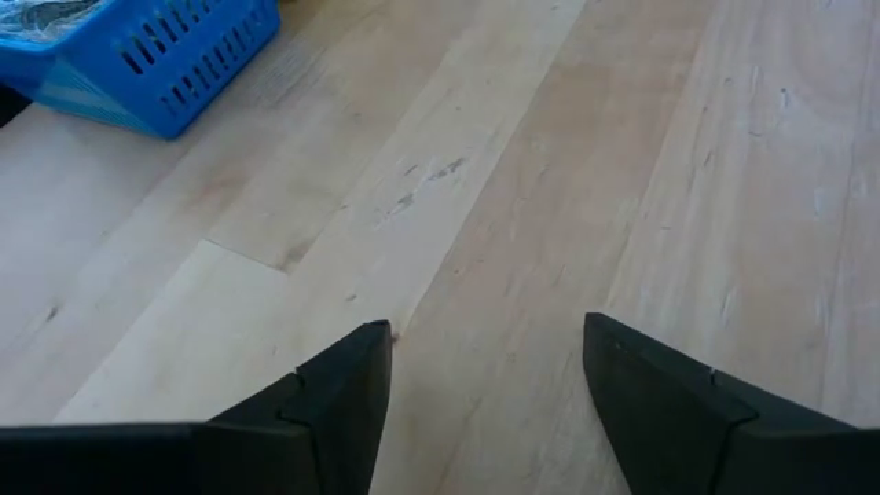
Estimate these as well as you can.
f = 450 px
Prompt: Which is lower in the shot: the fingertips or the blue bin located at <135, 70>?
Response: the fingertips

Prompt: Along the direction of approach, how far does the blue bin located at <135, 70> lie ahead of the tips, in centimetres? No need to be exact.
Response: 10 cm

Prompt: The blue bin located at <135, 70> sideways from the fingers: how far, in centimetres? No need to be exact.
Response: 14 cm to the left

